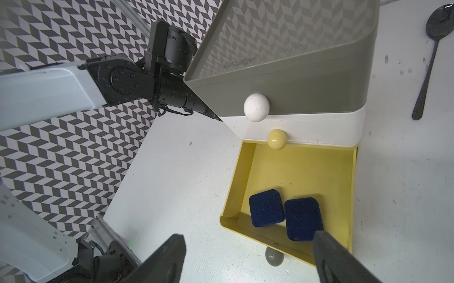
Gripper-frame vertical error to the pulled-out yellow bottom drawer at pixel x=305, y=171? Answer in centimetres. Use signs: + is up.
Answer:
-8
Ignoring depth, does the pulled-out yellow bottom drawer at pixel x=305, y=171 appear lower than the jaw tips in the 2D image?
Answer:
no
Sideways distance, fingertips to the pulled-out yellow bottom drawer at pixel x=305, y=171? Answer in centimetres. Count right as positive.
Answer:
11
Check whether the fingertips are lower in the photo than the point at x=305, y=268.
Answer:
no
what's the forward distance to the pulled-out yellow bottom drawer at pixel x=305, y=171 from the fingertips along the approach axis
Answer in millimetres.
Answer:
181
